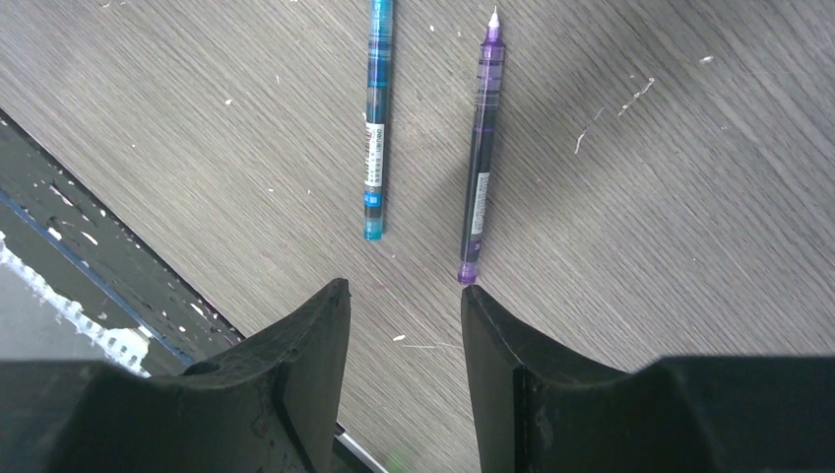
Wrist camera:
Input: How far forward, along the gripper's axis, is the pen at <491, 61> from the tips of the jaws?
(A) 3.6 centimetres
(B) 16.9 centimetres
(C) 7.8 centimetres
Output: (C) 7.8 centimetres
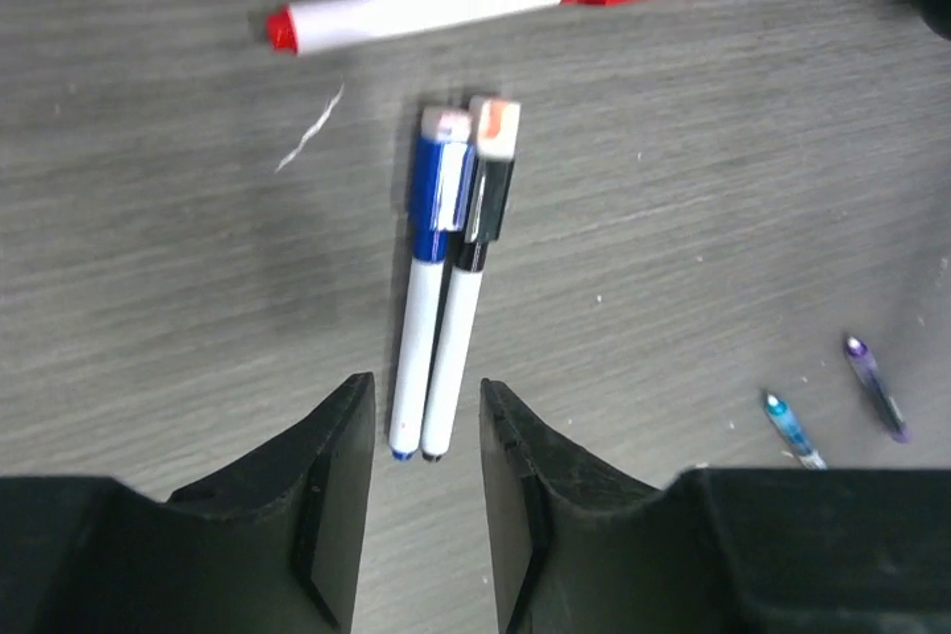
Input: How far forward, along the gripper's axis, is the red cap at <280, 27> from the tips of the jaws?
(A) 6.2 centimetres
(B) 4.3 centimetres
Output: (B) 4.3 centimetres
